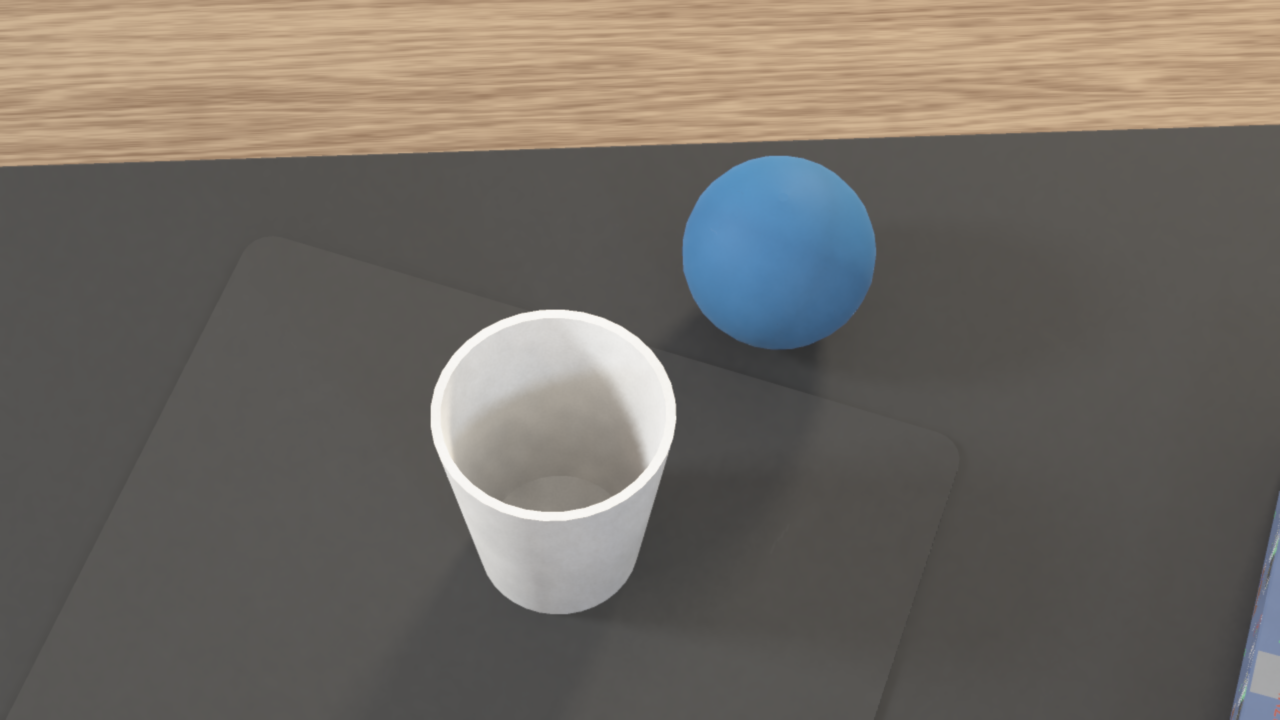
the spot at pixel (590, 450) camera depth: 96.0 cm
the cup at (555, 450) z distance from camera: 96.4 cm
the ball at (779, 252) depth value: 95.6 cm
